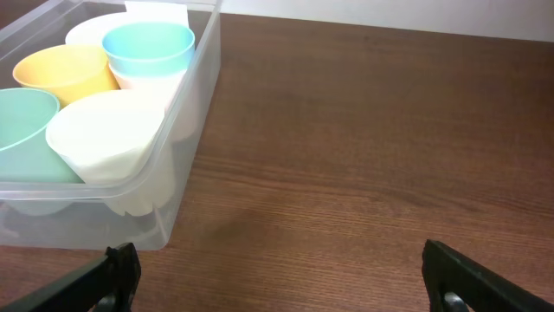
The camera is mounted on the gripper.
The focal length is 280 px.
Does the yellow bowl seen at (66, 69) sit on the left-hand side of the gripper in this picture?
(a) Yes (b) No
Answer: a
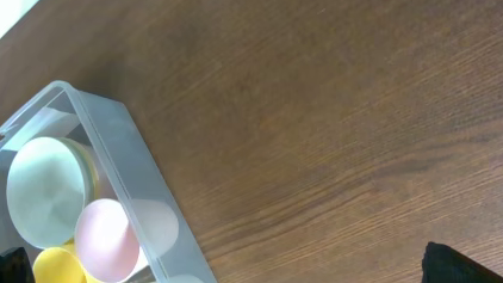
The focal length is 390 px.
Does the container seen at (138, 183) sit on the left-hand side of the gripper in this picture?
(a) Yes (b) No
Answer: a
